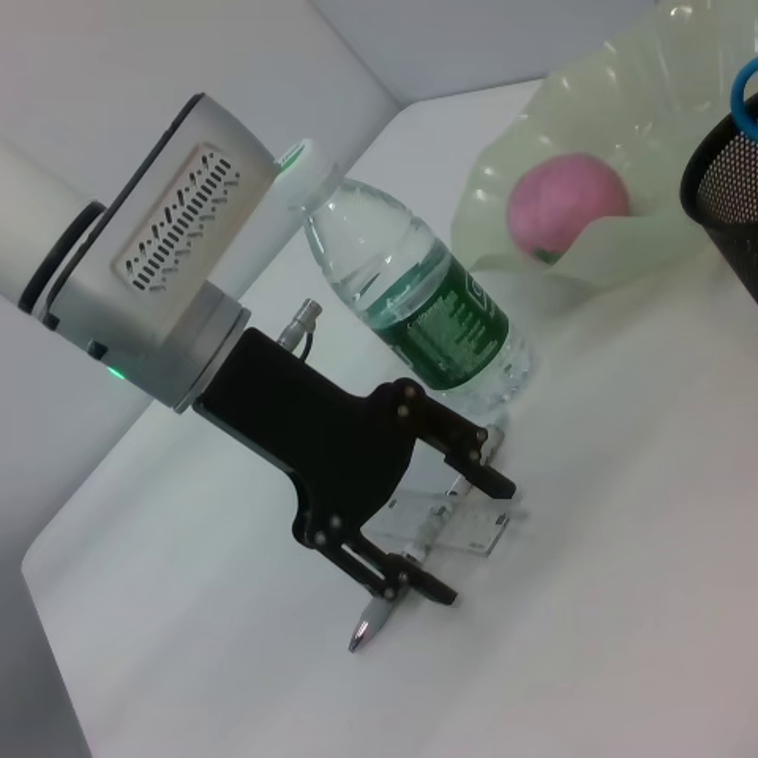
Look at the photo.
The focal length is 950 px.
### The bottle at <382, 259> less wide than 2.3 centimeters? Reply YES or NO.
NO

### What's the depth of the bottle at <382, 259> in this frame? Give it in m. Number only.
0.49

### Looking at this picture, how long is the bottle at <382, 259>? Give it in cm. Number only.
18

